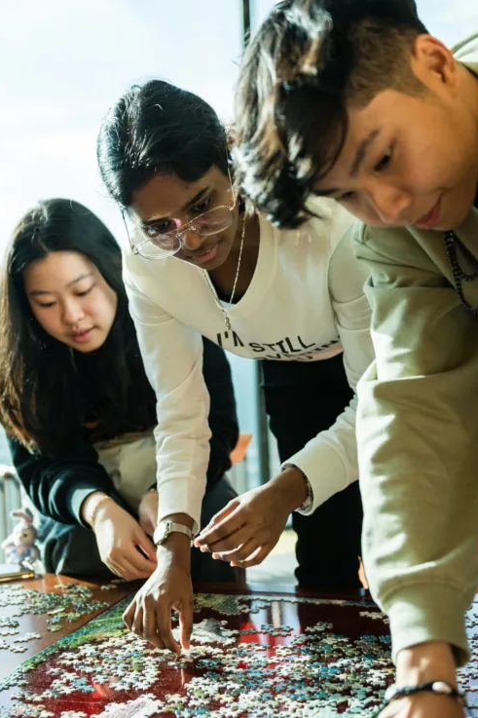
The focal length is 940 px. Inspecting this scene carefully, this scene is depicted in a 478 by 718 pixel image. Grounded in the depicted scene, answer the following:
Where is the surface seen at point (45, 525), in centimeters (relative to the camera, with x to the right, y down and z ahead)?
(-56, 48, 273)

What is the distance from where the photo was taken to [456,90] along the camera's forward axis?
1.21m

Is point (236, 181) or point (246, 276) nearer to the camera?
point (236, 181)

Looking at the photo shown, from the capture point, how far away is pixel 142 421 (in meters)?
2.69

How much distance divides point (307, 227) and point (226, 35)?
143 inches

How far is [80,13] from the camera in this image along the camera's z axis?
4661 mm

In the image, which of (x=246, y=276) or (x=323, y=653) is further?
(x=246, y=276)

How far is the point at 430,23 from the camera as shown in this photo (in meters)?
5.68

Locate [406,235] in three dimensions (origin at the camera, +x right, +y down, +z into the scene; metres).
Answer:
(0.26, -0.19, 1.45)

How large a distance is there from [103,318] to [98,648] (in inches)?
40.4

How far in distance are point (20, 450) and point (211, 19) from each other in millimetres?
3277

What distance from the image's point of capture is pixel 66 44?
4.65 meters

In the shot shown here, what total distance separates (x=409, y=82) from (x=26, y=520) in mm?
2040

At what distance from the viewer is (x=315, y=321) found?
6.97 feet

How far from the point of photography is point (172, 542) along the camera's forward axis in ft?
6.75

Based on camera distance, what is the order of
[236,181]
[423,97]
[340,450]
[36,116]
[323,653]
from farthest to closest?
[36,116]
[340,450]
[323,653]
[236,181]
[423,97]

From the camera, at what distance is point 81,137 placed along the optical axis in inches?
184

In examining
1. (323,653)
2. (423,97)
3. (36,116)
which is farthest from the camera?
(36,116)

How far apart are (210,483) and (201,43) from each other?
10.7 ft

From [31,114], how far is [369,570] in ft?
12.4

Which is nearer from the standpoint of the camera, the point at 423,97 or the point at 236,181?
the point at 423,97

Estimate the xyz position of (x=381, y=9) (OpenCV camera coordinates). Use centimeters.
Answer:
(18, -44, 120)

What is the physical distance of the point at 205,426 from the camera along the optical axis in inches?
91.6
